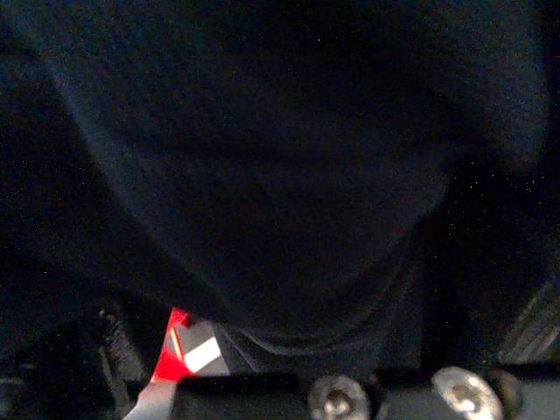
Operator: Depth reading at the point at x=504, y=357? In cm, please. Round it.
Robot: 7
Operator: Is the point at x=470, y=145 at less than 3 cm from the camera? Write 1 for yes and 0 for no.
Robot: 0
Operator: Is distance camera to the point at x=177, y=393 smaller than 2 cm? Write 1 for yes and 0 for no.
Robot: 0
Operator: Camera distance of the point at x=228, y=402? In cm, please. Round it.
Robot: 6
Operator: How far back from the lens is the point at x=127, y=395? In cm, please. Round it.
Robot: 7
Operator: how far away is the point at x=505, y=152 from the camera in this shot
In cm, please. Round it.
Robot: 5
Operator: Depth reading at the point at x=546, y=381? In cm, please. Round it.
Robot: 6
